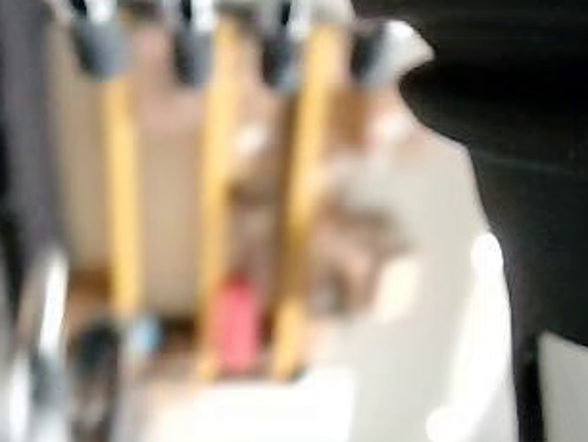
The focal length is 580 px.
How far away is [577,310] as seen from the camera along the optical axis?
0.07m

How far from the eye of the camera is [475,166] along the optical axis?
0.242 feet

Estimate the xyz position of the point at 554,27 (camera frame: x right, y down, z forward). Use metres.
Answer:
(0.023, -0.017, 0.055)

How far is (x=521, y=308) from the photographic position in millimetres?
77

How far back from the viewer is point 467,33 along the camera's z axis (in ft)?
0.20

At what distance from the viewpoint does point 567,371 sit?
0.07 m

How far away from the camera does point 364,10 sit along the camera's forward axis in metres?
0.07

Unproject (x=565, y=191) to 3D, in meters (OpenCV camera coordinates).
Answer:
(0.027, -0.003, 0.063)

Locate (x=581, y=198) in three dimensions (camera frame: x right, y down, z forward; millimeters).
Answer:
(28, -2, 62)

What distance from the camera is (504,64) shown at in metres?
0.06

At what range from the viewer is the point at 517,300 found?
0.252 ft

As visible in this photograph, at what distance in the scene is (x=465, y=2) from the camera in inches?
2.24
